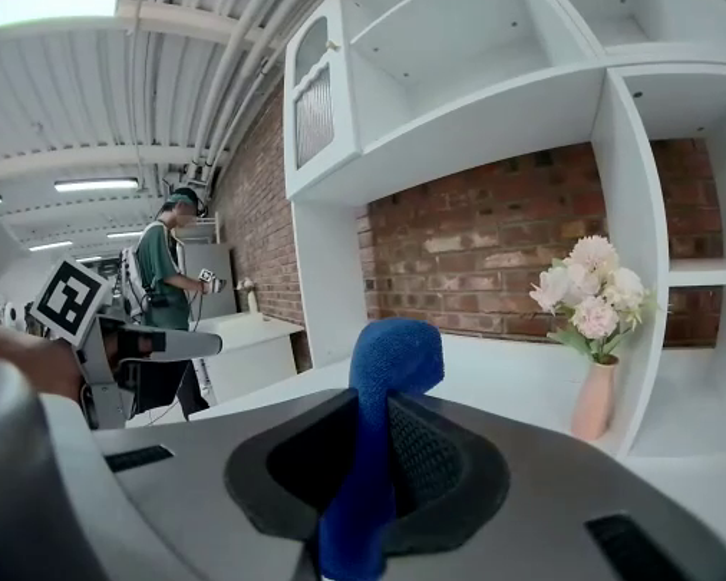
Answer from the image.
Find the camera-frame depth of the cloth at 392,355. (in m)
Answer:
Estimated at 0.109m.
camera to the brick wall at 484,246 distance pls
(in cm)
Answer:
Somewhere near 52.8cm.
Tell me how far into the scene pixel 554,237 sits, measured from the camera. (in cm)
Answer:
40.1cm.
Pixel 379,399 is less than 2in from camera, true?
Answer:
no
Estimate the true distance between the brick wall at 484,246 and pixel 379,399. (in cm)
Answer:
It comes to 55.7cm.
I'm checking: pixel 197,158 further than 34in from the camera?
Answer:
yes
